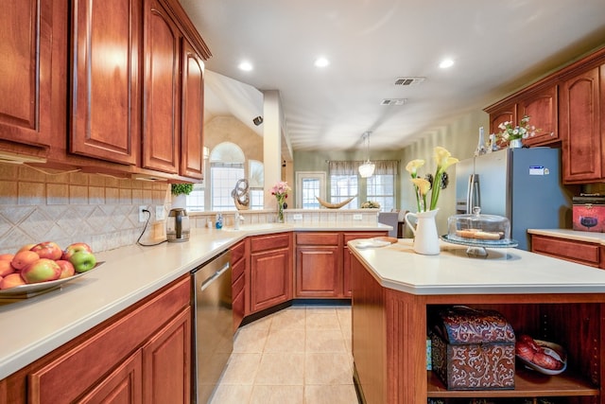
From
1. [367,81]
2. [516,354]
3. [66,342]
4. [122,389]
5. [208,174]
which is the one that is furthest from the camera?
[208,174]

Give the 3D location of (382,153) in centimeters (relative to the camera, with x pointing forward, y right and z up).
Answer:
(798, 255, 154)

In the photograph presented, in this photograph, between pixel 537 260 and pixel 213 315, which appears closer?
pixel 537 260

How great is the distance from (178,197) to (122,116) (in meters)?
1.10

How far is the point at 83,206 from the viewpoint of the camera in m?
1.33

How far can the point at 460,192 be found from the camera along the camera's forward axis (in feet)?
11.5

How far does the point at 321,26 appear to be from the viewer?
2.22 meters

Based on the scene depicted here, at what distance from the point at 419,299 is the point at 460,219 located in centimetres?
68

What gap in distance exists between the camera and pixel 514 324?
45.1 inches

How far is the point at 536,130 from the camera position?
9.45 ft

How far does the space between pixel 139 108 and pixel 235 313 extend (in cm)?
162

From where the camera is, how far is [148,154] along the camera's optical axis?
1.40m

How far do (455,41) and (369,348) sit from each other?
111 inches

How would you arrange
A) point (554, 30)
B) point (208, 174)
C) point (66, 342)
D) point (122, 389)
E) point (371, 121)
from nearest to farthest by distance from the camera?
point (66, 342) < point (122, 389) < point (554, 30) < point (371, 121) < point (208, 174)

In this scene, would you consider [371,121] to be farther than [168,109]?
Yes

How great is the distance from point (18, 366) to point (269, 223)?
8.71 feet

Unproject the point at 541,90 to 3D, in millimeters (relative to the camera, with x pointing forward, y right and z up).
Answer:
(2879, 2742, 1281)

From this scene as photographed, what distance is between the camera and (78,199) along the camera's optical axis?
4.30 ft

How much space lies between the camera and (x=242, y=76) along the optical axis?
315 cm

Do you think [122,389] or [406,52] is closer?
[122,389]

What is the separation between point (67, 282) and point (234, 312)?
4.38 feet

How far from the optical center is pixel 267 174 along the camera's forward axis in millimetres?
3488

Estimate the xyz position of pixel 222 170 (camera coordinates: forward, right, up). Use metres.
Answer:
(6.64, -2.12, 0.83)
